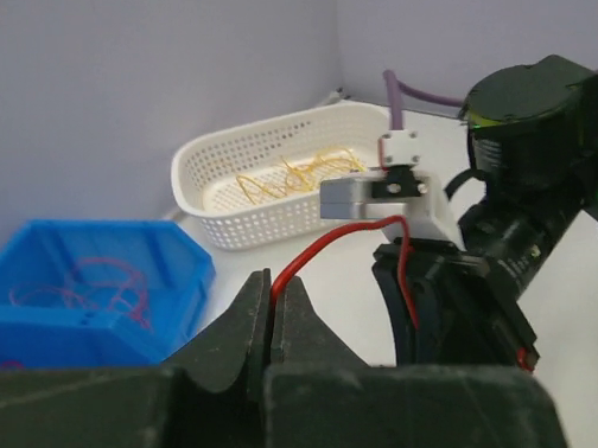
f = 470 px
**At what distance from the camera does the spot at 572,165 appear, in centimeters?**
27.8 cm

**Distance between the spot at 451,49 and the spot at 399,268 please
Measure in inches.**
29.8 in

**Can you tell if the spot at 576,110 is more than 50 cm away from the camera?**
no

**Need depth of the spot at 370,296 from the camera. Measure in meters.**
0.570 m

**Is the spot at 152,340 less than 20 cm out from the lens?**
no

